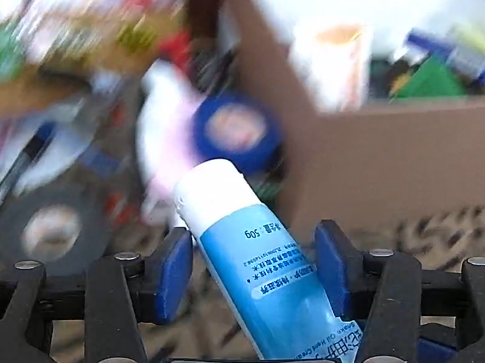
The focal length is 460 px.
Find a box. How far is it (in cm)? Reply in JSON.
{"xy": [376, 166], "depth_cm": 27.3}
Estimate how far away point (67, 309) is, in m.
0.09
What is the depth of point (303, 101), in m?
0.25
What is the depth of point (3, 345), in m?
0.06
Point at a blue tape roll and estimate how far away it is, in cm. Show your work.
Position in the image: (230, 127)
Endpoints: (194, 114), (276, 149)
Size in the image = sqrt((276 - 194)^2 + (149 - 114)^2) = 89 px
Actual size: about 5.7 cm
Distance from the camera = focal length * actual size / size in the image = 460 * 5.7 / 89 = 29.5 cm
